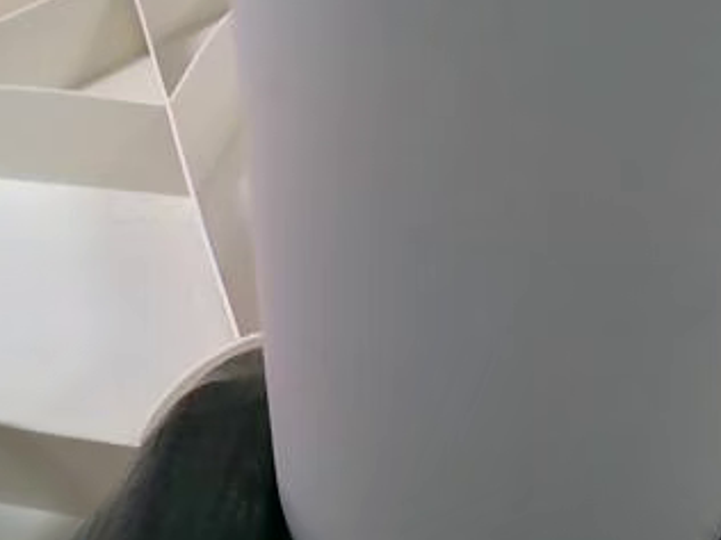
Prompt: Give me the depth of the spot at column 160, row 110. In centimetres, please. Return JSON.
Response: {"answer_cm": 28.7}

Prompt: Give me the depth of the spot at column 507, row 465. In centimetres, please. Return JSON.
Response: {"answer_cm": 5.4}

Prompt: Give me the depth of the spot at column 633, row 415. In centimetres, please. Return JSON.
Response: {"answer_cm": 5.3}

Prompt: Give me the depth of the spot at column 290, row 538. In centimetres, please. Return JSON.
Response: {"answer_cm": 6.5}

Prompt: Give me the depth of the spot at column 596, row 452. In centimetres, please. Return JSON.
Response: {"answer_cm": 5.3}

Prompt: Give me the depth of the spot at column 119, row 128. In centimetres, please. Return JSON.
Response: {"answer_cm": 29.6}

